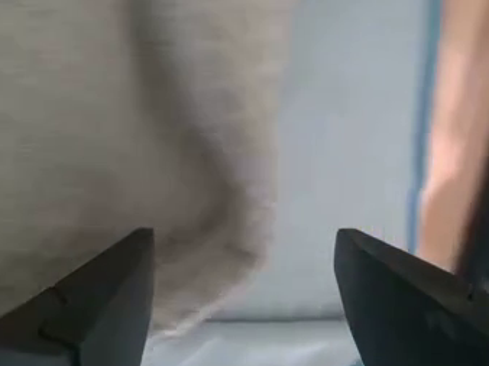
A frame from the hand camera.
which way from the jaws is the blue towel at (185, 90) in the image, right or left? Left.
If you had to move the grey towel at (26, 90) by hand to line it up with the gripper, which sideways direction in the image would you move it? Right.
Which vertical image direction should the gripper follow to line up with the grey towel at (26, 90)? Up.
